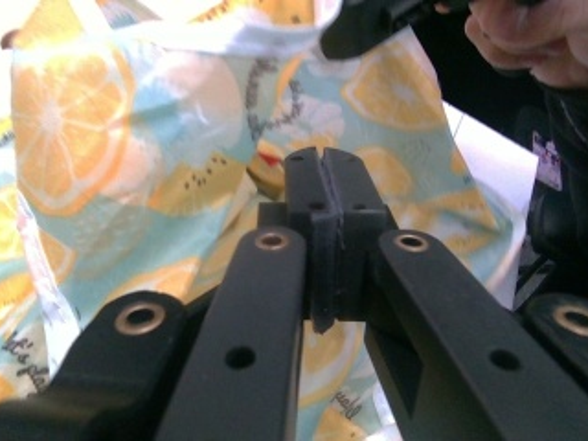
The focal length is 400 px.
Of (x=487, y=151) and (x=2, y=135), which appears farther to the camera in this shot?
(x=487, y=151)

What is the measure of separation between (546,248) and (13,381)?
0.46 meters

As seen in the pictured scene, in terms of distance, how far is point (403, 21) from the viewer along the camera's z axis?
128 mm

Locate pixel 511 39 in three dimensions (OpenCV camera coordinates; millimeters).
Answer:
(81, -68, 148)

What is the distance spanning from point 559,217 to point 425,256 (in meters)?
0.41

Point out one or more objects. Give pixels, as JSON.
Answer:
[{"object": "printed cloth", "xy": [87, 138]}]

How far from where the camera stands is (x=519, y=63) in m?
0.20

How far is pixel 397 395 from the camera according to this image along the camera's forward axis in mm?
76

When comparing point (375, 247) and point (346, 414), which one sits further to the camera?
point (346, 414)

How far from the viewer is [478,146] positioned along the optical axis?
18.52 inches

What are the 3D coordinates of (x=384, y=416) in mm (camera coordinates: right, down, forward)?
(63, 135, 274)

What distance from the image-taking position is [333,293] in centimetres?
9.1

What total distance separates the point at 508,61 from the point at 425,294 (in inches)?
7.04

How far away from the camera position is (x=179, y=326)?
62mm

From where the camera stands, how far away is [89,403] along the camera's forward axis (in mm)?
48

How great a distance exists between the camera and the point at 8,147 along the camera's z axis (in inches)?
11.33

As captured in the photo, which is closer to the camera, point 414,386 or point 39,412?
point 39,412
